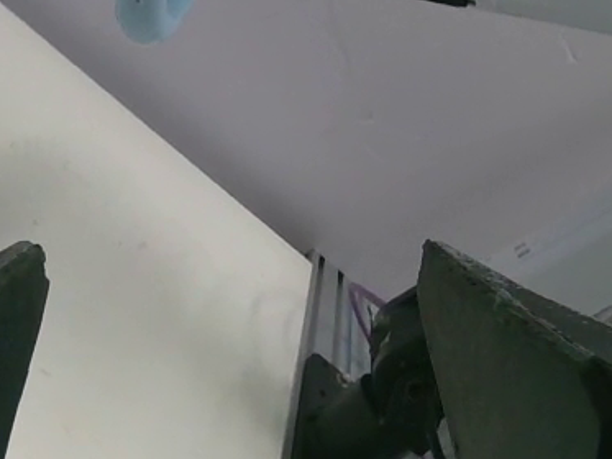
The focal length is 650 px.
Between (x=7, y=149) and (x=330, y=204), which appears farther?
(x=330, y=204)

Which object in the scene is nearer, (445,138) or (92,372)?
(92,372)

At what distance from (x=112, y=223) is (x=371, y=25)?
0.348 m

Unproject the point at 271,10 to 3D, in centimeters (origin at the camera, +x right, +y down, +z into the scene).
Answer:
(-3.7, -23.5, 67.4)

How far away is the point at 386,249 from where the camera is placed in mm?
778

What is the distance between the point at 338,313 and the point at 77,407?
0.374 m

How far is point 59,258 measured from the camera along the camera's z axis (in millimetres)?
437

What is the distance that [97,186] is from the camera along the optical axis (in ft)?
1.751

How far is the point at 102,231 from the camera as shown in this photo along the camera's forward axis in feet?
1.620

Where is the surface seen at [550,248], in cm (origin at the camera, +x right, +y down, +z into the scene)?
(15.2, 1.1, 42.5)

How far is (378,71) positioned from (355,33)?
4.7cm

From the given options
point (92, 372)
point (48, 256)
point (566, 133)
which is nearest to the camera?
point (92, 372)

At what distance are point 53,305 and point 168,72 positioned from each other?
38.0 centimetres

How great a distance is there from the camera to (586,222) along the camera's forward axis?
41.8 cm

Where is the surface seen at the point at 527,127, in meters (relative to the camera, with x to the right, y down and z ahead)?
(0.233, -0.110, 0.704)

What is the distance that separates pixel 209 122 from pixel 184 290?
26.9 centimetres

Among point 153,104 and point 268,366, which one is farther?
point 153,104

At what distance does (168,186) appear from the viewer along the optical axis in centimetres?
62.3

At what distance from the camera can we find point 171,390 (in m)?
0.430

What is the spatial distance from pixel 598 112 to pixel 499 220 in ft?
0.499

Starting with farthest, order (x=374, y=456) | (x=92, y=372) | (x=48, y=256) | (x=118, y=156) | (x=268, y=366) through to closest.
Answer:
(x=118, y=156) > (x=268, y=366) > (x=374, y=456) > (x=48, y=256) > (x=92, y=372)

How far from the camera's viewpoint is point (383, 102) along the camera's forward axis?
0.705m

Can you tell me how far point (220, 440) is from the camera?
432mm
